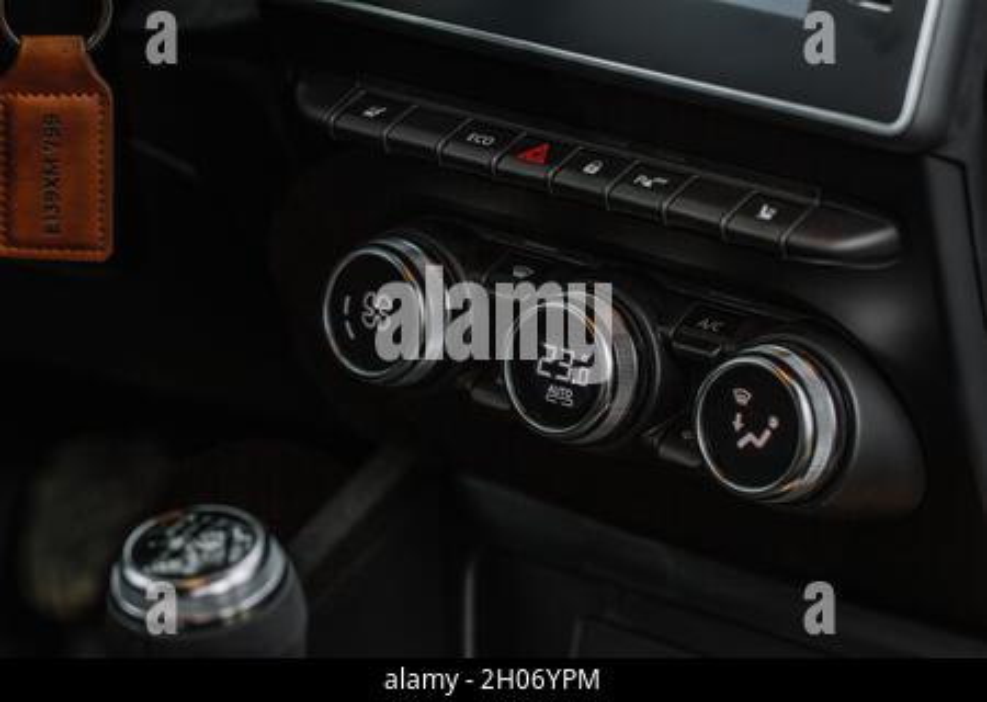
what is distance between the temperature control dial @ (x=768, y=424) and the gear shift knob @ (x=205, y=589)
17.6 centimetres
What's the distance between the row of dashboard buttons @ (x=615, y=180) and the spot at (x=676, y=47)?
4.8 centimetres
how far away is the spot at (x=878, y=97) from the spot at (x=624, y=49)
8.1 centimetres
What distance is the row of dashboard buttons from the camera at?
83.8 centimetres
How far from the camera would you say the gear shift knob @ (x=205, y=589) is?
84.9 centimetres
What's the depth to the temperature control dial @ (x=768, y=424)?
82.0 centimetres
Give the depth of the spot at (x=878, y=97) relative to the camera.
78.1 centimetres
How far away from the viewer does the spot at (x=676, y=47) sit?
81.1 centimetres
